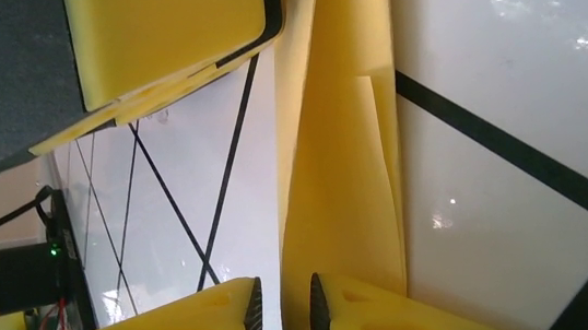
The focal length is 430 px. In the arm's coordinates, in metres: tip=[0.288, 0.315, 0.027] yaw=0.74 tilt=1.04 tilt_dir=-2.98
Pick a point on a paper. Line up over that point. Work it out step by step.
Paper: pixel (344, 145)
Where the gripper would land: (344, 283)
Offset right in the image: about 0.006 m
Offset up in the image: about 0.034 m
Image right, in the arm's axes = (cos(yaw), sin(yaw)) = (cos(0.74), sin(0.74)) = (0.738, 0.674)
Image up, in the arm's axes = (-sin(yaw), cos(yaw)) = (-0.674, 0.738)
Move = offset right * image right + offset up * image up = 0.006 * (0.738, 0.674) + 0.034 * (-0.674, 0.738) = (-0.018, 0.029) m
New position = tip + move = (0.288, 0.315) + (-0.018, 0.029) = (0.270, 0.344) m
Distance to move = sqrt((-0.018)^2 + 0.029^2) = 0.034 m
Lined up before moving (within 0.02 m)? 0.034 >= 0.02, so no
